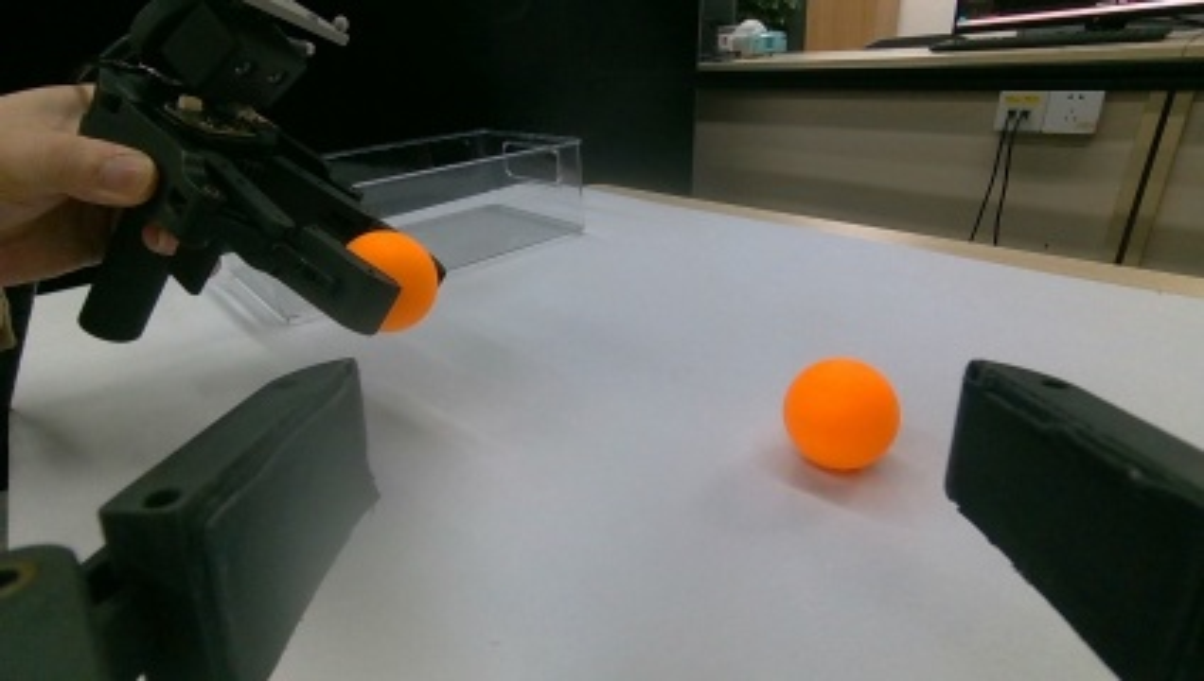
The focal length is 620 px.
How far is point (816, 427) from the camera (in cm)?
21.2
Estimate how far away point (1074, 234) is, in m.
1.25
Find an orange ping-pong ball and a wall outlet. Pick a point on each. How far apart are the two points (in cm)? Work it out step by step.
Orange ping-pong ball: at (841, 412), depth ≈ 20.7 cm
Wall outlet: at (1018, 100), depth ≈ 121.4 cm
Difference across the image ≈ 90.3 cm
Depth difference = 121.4 − 20.7 = 100.7 cm
Total distance = √(difference across the image² + depth difference²) = √(90.3² + 100.7²) = 135.3 cm
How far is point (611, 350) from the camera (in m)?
0.33
